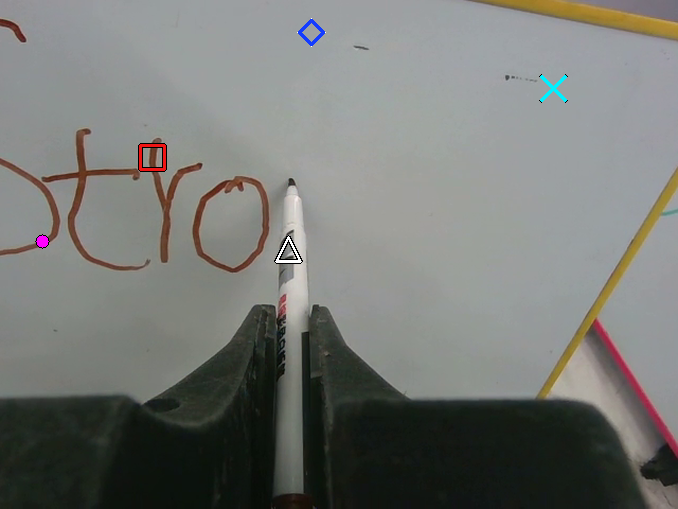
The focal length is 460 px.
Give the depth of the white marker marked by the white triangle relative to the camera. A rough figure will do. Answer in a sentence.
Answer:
The white marker marked by the white triangle has a depth from the camera of 158 mm.
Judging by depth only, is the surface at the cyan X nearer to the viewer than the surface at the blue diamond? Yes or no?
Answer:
no
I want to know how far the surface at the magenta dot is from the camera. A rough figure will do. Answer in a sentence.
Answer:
Along the camera's viewing axis, the surface at the magenta dot is 193 mm out.
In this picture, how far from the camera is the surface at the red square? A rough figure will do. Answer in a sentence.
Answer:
The camera sees the surface at the red square at a depth of 183 mm.
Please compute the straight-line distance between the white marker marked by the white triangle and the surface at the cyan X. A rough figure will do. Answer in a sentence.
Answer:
distance from the white marker marked by the white triangle to the surface at the cyan X is roughly 134 mm
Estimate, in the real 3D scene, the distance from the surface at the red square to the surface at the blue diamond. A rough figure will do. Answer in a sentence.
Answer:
A string stretched from the surface at the red square to the surface at the blue diamond would measure 80 mm.
